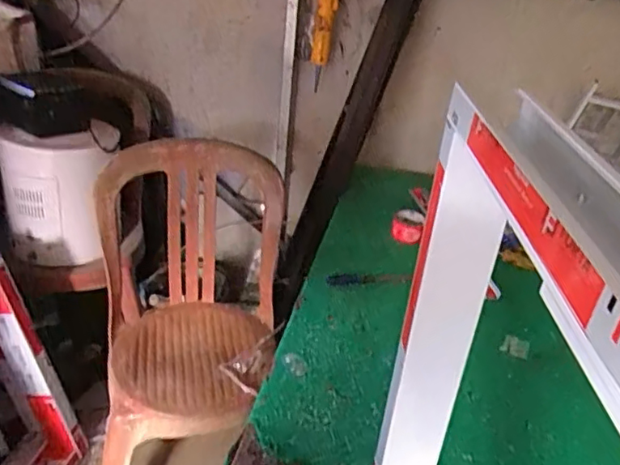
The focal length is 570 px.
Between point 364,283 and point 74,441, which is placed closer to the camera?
point 364,283

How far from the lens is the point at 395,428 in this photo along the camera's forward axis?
76.5 centimetres

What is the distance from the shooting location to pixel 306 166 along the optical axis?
6.147 ft

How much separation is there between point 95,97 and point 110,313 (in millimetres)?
499

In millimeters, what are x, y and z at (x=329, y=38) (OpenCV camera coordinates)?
(51, -520, 1492)

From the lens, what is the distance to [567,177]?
461mm

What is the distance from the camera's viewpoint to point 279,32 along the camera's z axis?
147.3 centimetres

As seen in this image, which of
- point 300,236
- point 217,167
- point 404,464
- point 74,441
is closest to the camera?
point 404,464

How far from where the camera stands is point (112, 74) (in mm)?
1530

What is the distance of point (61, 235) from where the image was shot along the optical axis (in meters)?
1.393

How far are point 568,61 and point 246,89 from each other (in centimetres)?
93.1

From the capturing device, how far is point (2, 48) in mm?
1338

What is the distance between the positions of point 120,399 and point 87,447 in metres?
0.381

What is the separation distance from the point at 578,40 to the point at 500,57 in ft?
0.705

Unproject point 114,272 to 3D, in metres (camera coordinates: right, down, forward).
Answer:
(-0.430, 0.087, 1.291)

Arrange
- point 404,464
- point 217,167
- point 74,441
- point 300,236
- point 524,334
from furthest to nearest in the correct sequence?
1. point 300,236
2. point 74,441
3. point 217,167
4. point 524,334
5. point 404,464

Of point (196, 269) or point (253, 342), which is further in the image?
point (196, 269)

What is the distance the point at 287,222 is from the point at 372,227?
398 mm

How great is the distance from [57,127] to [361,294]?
2.682 feet

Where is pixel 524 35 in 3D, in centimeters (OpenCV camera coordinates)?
(59.8, -54.9, 151.3)

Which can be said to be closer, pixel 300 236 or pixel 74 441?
pixel 74 441

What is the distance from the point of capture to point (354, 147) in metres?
1.646

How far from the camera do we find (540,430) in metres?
0.917
